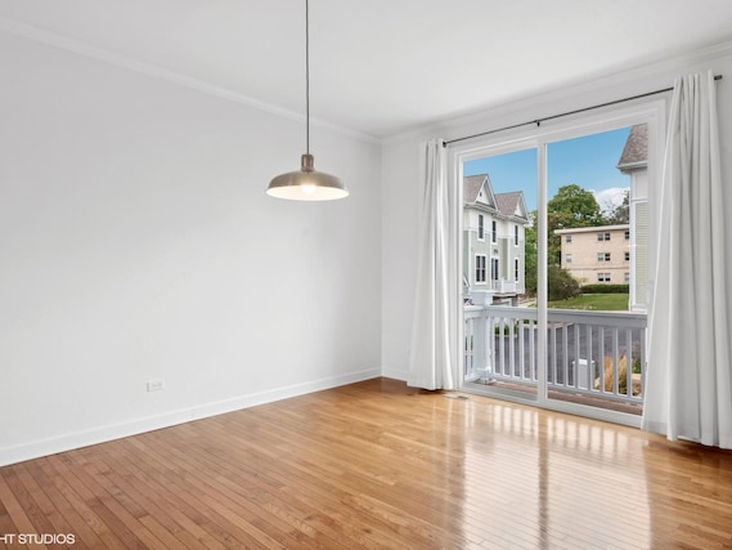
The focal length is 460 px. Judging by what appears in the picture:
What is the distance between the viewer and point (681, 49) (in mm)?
3362

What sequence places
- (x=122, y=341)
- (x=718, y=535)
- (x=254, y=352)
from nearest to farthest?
(x=718, y=535) < (x=122, y=341) < (x=254, y=352)

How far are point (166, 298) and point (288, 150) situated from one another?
1.95 meters

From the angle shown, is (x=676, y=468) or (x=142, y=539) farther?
(x=676, y=468)

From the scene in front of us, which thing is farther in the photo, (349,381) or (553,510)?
(349,381)

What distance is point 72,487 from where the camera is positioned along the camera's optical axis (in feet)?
9.21

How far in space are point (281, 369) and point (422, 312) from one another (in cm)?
165

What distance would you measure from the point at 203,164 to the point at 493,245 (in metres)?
3.05

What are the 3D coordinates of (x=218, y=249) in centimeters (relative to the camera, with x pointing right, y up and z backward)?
(-137, 24, -427)

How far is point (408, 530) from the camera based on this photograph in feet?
7.43

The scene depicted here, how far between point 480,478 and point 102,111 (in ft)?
12.5

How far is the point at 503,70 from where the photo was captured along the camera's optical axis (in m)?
3.75

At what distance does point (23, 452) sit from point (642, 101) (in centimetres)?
537

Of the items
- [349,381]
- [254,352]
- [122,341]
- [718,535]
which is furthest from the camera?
[349,381]

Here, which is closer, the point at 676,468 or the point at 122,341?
the point at 676,468

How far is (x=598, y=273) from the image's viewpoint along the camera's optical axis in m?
4.07

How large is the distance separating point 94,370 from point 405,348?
10.7 feet

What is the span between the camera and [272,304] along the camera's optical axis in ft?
15.4

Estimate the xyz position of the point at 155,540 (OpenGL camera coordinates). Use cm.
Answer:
(-102, -128, -223)

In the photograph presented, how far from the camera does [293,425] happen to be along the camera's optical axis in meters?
3.90

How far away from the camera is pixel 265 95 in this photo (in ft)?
14.4

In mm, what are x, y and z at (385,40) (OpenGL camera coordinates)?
(142, 1698, -3300)

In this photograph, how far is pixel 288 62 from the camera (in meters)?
3.69
